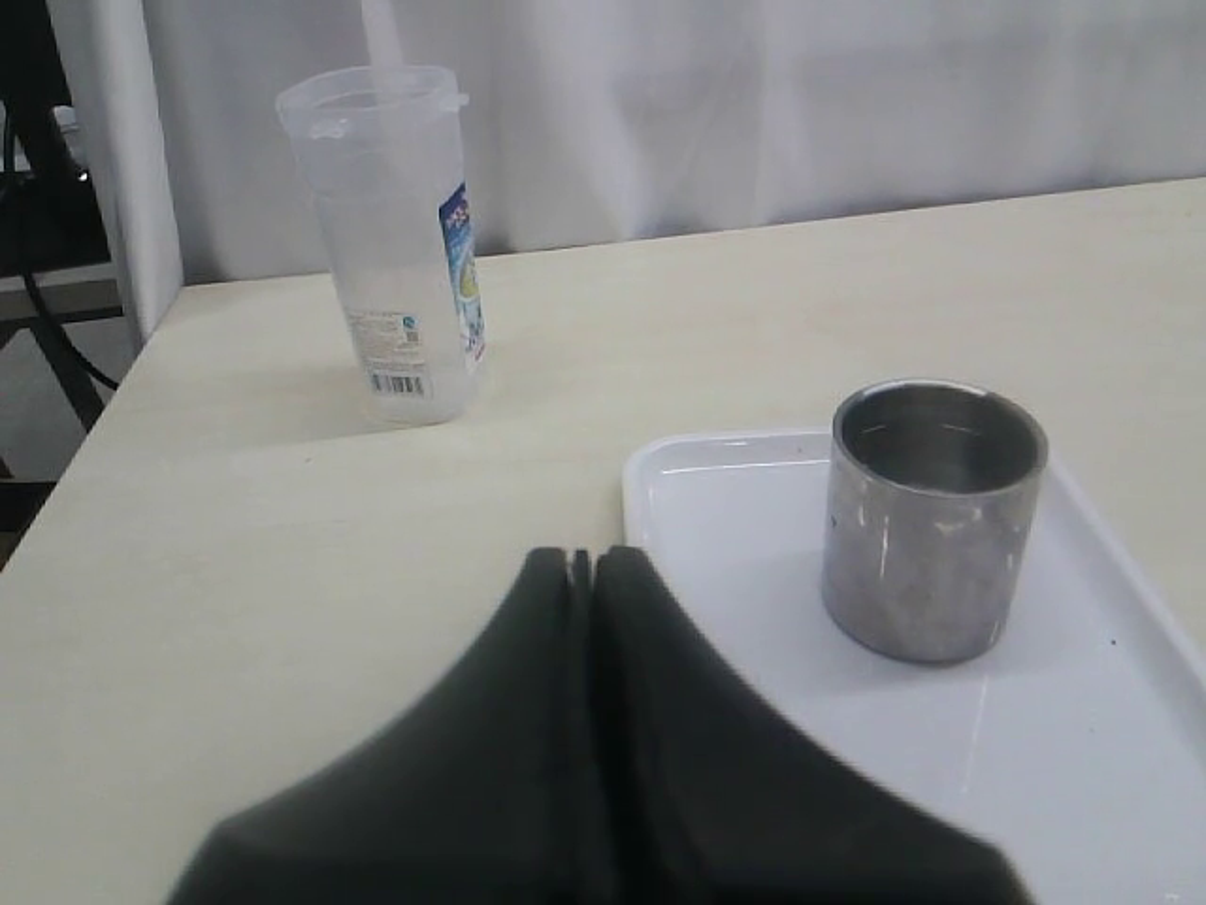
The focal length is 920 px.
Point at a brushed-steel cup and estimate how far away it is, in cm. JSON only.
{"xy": [933, 519], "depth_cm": 30.4}
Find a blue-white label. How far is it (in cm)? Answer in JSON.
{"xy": [460, 263], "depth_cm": 46.5}
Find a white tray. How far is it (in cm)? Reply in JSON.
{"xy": [1056, 756], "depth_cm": 30.5}
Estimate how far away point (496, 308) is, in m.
0.61
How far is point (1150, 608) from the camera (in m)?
0.34
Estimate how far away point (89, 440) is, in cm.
51.4
